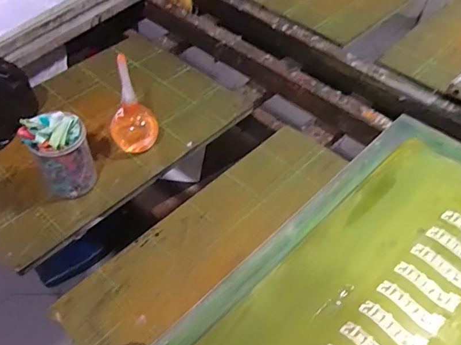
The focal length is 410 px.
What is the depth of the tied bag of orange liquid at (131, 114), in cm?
78.0
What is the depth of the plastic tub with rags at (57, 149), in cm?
72.1
